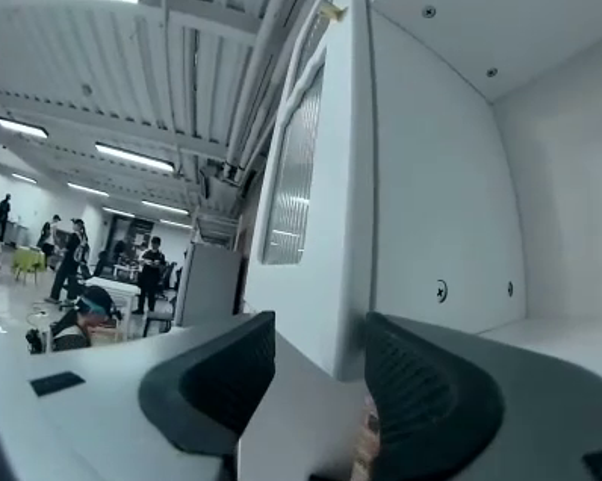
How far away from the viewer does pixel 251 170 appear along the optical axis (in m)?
3.101

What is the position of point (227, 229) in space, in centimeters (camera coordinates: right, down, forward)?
(-102.5, -14.5, 315.1)

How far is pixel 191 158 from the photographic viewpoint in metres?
3.279

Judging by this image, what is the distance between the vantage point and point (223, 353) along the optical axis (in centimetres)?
7.3

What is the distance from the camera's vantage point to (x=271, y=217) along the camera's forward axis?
0.353m

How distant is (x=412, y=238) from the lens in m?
0.129

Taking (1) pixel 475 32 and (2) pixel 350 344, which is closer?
(2) pixel 350 344

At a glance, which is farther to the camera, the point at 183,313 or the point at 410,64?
the point at 183,313

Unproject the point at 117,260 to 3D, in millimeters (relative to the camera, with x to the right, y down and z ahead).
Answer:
(-4473, 619, 4878)

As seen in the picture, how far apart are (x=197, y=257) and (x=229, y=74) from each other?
1793mm

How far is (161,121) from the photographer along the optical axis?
97.23 inches

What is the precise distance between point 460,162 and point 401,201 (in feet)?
0.322

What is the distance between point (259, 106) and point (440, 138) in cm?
182.2

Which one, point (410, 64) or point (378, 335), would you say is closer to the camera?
point (378, 335)

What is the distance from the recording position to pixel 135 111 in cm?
225.8

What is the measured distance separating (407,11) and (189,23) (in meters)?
1.636

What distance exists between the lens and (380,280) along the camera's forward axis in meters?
0.115

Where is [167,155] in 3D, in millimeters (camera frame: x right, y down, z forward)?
(-2026, -1220, 3035)

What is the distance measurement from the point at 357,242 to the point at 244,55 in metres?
2.069

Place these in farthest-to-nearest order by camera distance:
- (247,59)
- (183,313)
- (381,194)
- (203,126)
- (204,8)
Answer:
(203,126) → (183,313) → (247,59) → (204,8) → (381,194)

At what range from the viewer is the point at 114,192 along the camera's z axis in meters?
4.253

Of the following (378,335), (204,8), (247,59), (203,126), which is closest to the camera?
(378,335)

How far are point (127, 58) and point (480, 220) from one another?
2745mm
